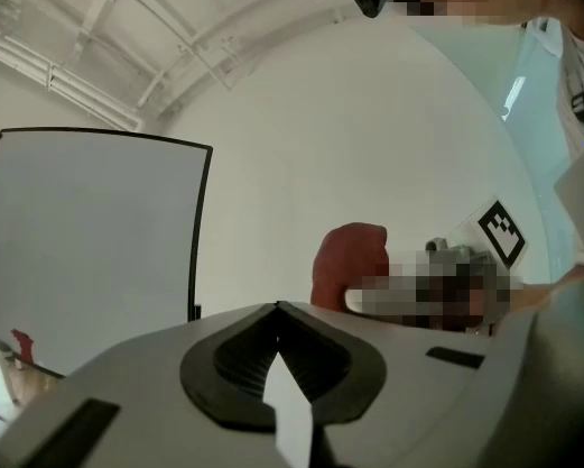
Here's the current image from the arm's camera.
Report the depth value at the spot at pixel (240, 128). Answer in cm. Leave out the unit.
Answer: 108.3
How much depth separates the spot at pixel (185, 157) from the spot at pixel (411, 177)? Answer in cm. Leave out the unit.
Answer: 8.9
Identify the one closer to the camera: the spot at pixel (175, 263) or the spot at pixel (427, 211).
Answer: spot at pixel (175, 263)
